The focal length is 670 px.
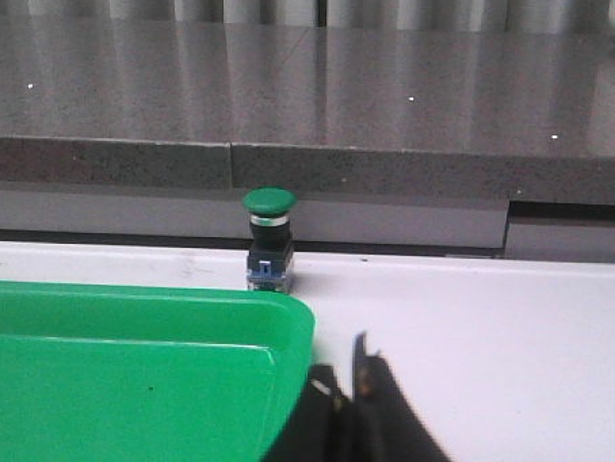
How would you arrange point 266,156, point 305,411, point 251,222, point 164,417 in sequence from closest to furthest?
1. point 305,411
2. point 164,417
3. point 251,222
4. point 266,156

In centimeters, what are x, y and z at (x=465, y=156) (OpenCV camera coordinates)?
(12.2, -5.8, 51.1)

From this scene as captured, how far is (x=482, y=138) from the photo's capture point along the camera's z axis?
1.792 feet

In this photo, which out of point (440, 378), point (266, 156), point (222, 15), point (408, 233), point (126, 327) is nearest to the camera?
point (440, 378)

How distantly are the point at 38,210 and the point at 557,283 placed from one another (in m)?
0.432

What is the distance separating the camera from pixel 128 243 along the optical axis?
1.926 ft

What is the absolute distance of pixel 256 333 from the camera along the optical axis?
0.438 m

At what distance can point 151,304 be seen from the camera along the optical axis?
0.441 metres

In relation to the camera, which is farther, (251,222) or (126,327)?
(251,222)

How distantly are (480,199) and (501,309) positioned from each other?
9.3cm

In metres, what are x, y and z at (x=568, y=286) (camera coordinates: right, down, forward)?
(0.204, 0.043, 0.514)

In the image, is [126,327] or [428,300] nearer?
[126,327]

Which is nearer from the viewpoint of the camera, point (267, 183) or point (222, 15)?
point (267, 183)

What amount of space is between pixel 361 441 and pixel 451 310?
0.408m

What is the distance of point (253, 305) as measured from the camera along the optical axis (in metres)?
0.436

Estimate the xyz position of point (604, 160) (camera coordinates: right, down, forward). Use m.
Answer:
(0.227, -0.054, 0.502)

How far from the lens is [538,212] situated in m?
0.544

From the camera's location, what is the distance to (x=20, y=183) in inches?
22.16

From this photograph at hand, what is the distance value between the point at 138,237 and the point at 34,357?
6.80 inches

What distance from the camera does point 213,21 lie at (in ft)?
3.785

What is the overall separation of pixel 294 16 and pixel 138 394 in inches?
33.33

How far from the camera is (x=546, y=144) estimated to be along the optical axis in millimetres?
532
